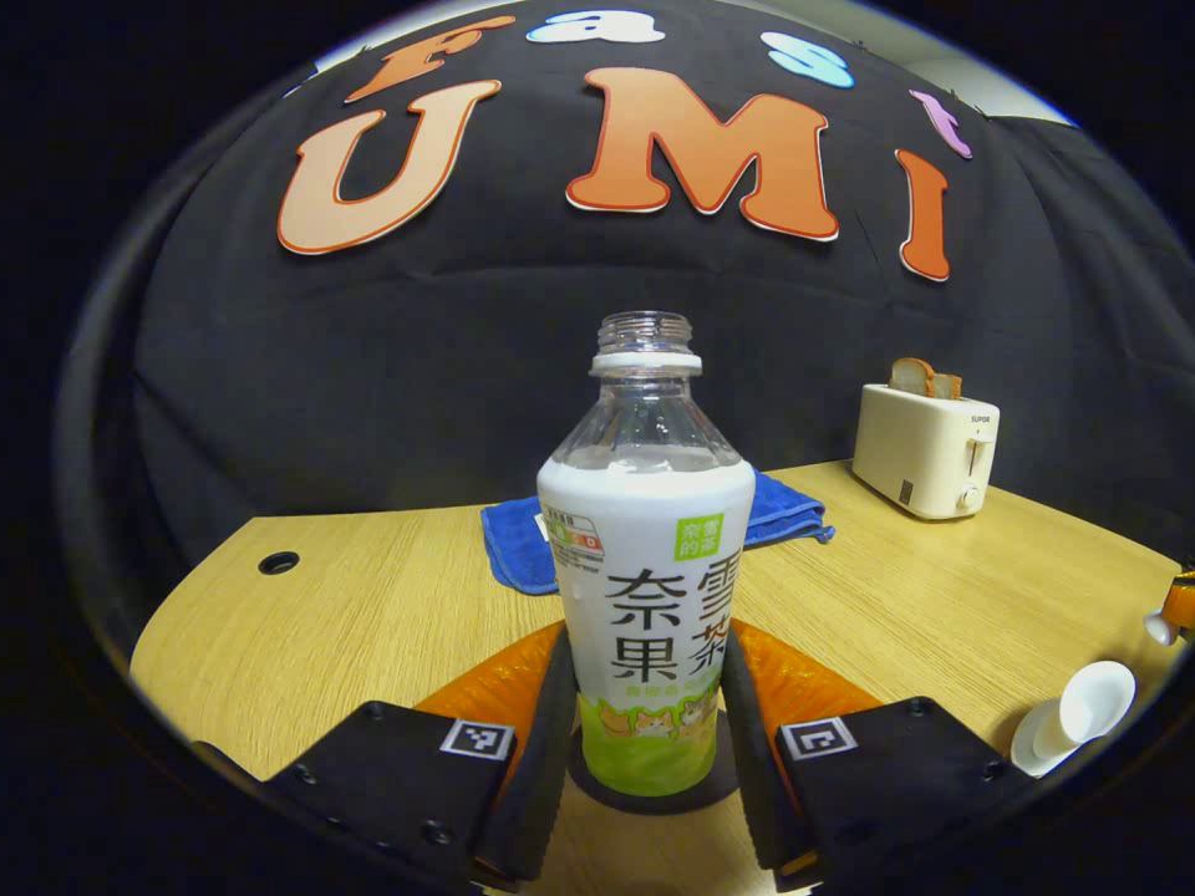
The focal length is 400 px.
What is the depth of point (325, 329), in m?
0.337
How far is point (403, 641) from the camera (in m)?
0.220
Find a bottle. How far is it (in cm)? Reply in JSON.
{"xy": [647, 480], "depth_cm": 8.4}
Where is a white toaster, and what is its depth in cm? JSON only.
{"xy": [924, 437], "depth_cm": 39.6}
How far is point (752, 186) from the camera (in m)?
0.395
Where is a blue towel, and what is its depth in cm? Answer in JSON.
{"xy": [786, 512], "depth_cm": 38.8}
